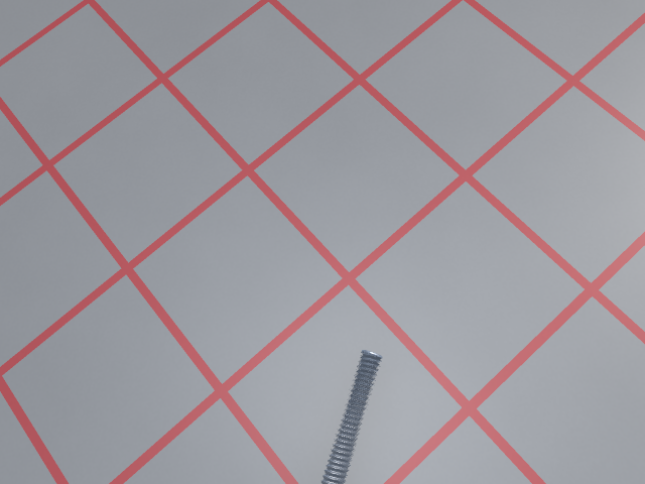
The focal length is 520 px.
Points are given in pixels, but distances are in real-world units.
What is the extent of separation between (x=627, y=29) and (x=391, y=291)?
95 mm

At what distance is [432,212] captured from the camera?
0.13 m

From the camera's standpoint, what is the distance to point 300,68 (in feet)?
0.48

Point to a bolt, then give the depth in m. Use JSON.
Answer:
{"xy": [352, 419], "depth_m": 0.110}

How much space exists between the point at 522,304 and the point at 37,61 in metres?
0.15

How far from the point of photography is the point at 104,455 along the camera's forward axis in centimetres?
11.8

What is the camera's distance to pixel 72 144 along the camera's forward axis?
14.4 centimetres

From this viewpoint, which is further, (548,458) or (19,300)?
(19,300)

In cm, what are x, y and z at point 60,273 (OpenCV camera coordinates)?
(-6.6, 0.8, 13.2)

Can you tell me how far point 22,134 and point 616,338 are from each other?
160 mm

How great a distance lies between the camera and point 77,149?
0.470 ft

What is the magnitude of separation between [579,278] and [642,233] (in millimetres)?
19

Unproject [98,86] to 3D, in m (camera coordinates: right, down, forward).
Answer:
(-0.064, -0.044, 0.149)

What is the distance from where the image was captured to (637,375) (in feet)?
0.37

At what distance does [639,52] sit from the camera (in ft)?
0.45

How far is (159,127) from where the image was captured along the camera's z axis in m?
0.14

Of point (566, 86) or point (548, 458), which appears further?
point (566, 86)
